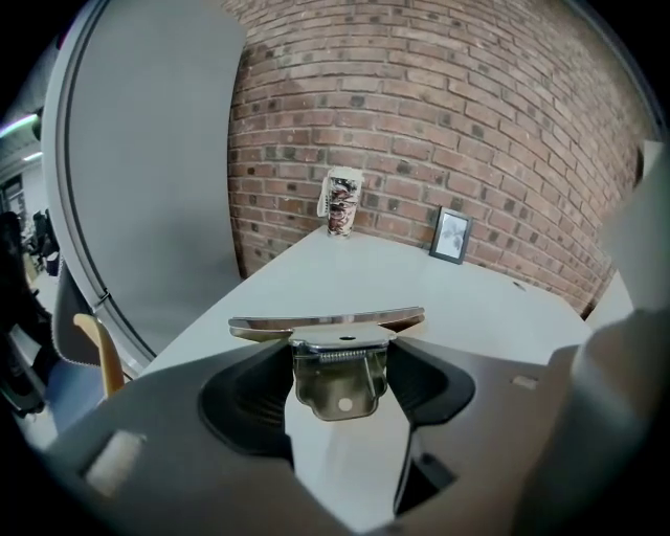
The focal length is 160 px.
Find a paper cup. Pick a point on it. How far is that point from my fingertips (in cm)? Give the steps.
Where the fingertips would meet: pixel (347, 338), depth ~ 11.0 cm
Paper cup: pixel (340, 202), depth ~ 37.9 cm
Ahead = object depth - fingertip depth = 37.9 - 11.0 = 26.9 cm
Right of the fingertips ~ 0.2 cm
Down from the fingertips ~ -21.1 cm
Straight-line distance = sqrt(ahead**2 + right**2 + down**2) = sqrt(26.9**2 + 0.2**2 + (-21.1)**2) = 34.2 cm
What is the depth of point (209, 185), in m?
0.416
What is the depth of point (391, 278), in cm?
30.7
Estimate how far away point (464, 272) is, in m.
0.381
